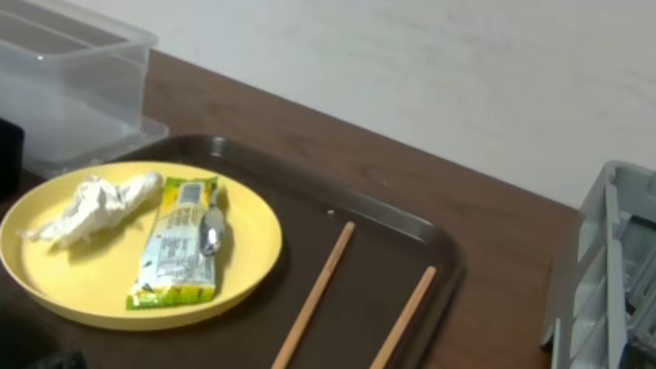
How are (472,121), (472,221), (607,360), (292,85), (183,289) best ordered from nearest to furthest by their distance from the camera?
1. (607,360)
2. (183,289)
3. (472,221)
4. (472,121)
5. (292,85)

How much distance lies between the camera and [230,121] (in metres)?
0.610

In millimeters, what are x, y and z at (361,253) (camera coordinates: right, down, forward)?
(27, 56, 425)

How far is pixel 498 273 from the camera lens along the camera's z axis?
0.443 metres

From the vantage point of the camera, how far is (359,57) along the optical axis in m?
0.640

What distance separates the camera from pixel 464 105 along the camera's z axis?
1.972 ft

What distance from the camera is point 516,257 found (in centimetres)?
46.8

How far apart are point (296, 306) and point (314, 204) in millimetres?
136

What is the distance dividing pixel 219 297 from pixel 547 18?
424 millimetres

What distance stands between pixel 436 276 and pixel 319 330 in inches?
4.64

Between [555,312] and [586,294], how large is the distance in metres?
0.051

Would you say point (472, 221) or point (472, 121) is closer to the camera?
point (472, 221)

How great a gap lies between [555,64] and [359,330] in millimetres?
365

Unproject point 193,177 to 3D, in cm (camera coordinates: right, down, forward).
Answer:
(-11.3, -0.6, 44.9)

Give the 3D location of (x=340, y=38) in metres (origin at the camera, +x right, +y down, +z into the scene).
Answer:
(0.015, -0.176, 0.643)

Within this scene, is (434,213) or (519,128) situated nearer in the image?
(434,213)

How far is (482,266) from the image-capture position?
44.5 centimetres

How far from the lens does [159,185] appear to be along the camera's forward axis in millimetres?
418

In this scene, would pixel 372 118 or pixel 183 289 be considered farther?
pixel 372 118

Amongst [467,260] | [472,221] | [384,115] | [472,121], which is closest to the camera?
[467,260]

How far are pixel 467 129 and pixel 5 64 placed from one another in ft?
1.491

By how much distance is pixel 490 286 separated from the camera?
0.423 metres

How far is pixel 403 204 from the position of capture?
51.5cm
